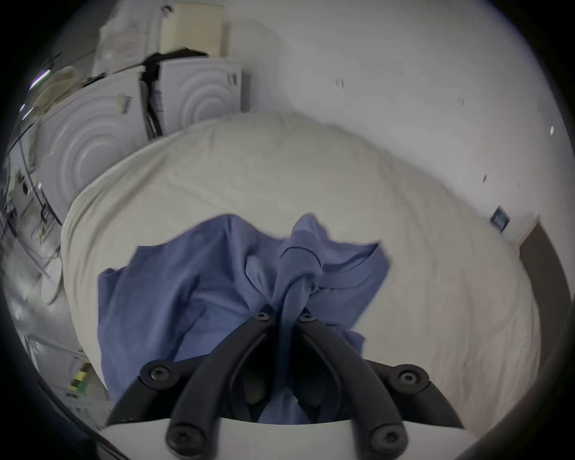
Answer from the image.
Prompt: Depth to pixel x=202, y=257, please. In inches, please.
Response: 7.2

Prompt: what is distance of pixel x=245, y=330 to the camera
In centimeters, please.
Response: 7.3

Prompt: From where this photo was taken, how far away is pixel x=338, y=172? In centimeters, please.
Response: 39.4

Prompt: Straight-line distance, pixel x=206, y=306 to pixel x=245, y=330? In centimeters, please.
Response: 11.2

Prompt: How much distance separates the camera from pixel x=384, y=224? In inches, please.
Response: 11.3

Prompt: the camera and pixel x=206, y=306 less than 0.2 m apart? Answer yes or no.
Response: Yes

